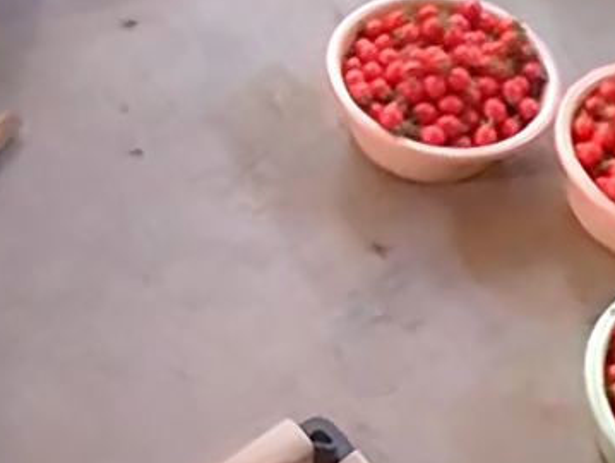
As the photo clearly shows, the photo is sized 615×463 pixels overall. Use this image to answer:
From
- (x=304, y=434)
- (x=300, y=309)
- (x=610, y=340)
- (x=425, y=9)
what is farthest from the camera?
(x=425, y=9)

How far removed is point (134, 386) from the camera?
104.5 cm

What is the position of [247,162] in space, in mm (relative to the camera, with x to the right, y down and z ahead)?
(-73, -83, 1205)

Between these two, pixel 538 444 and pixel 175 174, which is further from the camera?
pixel 175 174

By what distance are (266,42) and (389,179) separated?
10.64 inches

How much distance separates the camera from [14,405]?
1.02 meters

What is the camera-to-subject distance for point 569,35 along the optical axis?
1.46 m

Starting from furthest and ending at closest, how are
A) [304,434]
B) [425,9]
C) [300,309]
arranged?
1. [425,9]
2. [300,309]
3. [304,434]

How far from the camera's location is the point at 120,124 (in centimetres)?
121.3

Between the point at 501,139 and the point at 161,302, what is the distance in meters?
0.41

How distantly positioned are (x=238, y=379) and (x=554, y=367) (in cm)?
32.3

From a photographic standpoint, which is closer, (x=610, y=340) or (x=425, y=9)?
(x=610, y=340)

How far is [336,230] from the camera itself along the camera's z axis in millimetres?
1161

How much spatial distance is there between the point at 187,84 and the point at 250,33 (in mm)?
130

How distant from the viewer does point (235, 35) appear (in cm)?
134.5

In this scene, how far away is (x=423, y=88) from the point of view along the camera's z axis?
1148 millimetres

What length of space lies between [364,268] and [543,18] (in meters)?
0.55

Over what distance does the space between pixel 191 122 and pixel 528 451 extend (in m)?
0.54

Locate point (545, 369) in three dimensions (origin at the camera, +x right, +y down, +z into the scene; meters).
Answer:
(0.241, 0.142, 1.075)

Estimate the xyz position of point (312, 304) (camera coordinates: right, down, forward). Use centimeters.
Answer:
(0.4, 8.0, 110.6)

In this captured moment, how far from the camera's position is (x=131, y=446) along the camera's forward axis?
101.2 centimetres

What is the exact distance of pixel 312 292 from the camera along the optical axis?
111.4 cm
